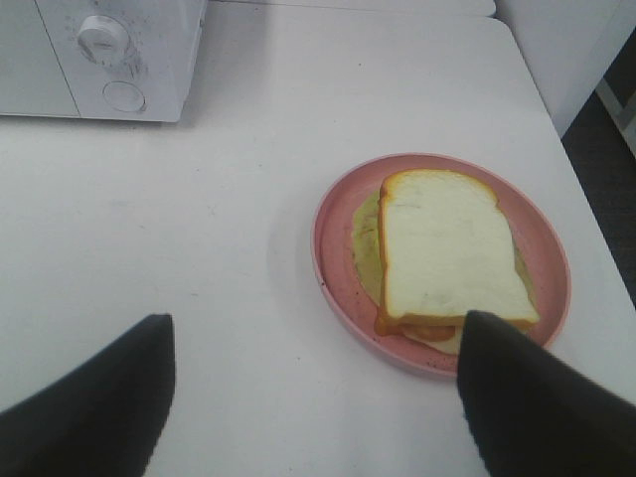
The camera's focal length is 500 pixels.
[request] Distance from camera: which is greater, the surface at (556, 251) or the surface at (322, 46)?
[reply] The surface at (322, 46)
[request] Distance from camera: which is greater, the surface at (389, 78) or the surface at (429, 196)?
[reply] The surface at (389, 78)
[request] Distance from camera: which is greater, the surface at (504, 316) or the round pink plate at pixel (333, 249)?
[reply] The round pink plate at pixel (333, 249)
[request] At what distance from the camera does the sandwich at pixel (442, 249) appear? I need it in meters.
[reply] 0.378 metres
[request] Measure the round pink plate at pixel (333, 249) to the sandwich at pixel (442, 249), straight line. I need it in meters.
[reply] 0.091 metres
[request] How much distance separates the camera from the surface at (373, 196)? I need it in meters.
[reply] 0.434 metres
[request] Is the surface at (204, 232) less than 0.7 metres out from the lens? True or false?
[reply] True
